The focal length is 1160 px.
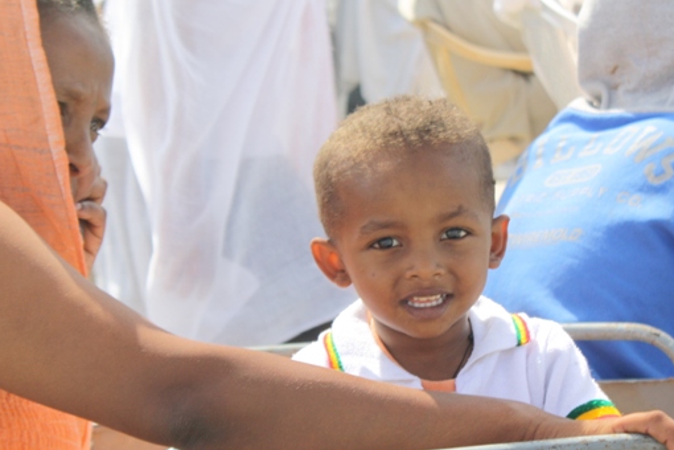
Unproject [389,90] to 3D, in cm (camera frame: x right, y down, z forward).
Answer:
(31, -81, 703)

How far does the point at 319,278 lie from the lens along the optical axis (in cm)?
460

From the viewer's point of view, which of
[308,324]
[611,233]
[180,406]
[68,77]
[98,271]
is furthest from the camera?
[98,271]

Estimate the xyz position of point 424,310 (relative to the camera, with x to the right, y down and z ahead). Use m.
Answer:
(0.14, 0.14, 1.91)

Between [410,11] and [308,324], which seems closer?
[308,324]

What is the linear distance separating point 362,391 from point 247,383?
155 millimetres

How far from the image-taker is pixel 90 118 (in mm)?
1950

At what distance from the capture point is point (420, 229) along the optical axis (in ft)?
6.33

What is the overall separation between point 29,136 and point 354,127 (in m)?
0.55

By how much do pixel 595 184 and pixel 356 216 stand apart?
31.2 inches

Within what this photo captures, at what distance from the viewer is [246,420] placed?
5.04ft

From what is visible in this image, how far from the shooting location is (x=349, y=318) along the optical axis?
210cm

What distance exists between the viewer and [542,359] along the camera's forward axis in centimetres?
194

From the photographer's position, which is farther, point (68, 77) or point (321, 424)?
point (68, 77)

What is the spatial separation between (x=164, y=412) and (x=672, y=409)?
1167mm

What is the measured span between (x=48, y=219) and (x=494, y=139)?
4.99 metres

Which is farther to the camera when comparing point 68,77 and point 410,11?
point 410,11

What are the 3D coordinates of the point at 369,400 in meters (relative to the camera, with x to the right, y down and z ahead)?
(0.04, 0.23, 1.55)

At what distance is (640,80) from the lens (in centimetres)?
289

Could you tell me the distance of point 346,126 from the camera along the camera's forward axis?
2048 millimetres

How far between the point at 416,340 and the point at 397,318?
0.09 m

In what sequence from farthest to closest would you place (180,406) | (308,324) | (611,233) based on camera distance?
(308,324)
(611,233)
(180,406)

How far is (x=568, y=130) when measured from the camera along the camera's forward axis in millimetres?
2822
